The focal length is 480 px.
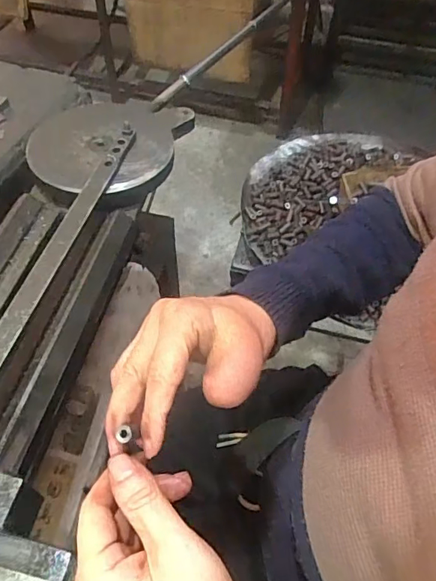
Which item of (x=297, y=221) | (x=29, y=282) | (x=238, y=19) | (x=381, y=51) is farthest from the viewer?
(x=381, y=51)

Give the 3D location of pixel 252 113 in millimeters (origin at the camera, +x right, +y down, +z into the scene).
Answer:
(147, -768, 2054)

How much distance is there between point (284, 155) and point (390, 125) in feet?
5.632

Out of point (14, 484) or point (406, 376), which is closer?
point (406, 376)

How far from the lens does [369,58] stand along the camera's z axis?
2.217 metres

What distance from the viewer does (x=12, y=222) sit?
56.1 cm

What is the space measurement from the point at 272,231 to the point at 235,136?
1.415m

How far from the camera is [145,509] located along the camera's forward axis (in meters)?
0.237

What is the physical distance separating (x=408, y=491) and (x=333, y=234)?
7.89 inches

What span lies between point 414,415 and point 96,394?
407mm

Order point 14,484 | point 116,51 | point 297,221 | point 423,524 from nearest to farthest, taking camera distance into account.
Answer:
point 423,524 → point 14,484 → point 297,221 → point 116,51

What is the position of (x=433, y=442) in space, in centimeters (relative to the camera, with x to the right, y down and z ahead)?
(10.8, 7.6, 24.7)

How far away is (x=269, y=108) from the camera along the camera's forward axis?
6.725 ft

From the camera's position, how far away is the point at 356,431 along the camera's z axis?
0.318 metres

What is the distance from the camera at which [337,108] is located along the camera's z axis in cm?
224.8

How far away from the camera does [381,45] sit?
7.232ft

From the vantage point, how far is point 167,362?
276 mm

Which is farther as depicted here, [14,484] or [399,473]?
[14,484]

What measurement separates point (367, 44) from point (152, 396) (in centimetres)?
239.6

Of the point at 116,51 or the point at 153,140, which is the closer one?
the point at 153,140

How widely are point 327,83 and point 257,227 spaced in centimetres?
180.8

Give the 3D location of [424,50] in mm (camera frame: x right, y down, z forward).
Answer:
(956, -1119, 2217)

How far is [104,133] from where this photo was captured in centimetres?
64.7
